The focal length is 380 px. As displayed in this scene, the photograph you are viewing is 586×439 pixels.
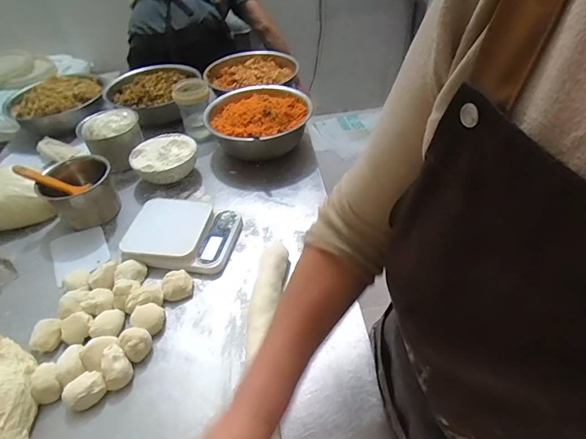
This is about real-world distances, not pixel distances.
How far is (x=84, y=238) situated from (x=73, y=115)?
42.9 cm

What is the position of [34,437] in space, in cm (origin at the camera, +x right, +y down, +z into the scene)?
(-33.2, 28.0, 49.2)

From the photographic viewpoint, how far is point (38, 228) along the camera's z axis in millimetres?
786

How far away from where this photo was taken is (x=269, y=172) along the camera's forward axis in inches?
33.95

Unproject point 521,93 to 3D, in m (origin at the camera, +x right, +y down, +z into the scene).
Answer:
(0.110, -0.060, 0.183)

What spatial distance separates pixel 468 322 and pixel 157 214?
0.622 meters

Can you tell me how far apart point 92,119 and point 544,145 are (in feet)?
3.046

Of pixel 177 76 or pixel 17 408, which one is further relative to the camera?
pixel 177 76

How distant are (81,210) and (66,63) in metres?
1.646

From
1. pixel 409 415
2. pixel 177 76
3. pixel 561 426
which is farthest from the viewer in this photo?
pixel 177 76

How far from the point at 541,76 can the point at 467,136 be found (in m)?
0.042

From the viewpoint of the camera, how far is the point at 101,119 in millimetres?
877

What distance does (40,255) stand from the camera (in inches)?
28.75

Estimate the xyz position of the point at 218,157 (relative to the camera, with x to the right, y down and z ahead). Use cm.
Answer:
(-17.0, -14.1, 86.9)

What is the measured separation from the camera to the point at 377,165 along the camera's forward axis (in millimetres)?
354

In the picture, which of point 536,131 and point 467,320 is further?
point 467,320

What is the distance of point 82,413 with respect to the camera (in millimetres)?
507

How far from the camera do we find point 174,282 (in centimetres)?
61.8

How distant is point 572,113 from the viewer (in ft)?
0.542

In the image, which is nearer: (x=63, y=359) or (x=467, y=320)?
(x=467, y=320)

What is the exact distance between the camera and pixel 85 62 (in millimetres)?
2014

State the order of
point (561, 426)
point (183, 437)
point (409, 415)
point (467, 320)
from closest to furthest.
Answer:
point (561, 426), point (467, 320), point (409, 415), point (183, 437)

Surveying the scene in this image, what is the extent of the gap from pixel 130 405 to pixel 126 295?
16.7 centimetres
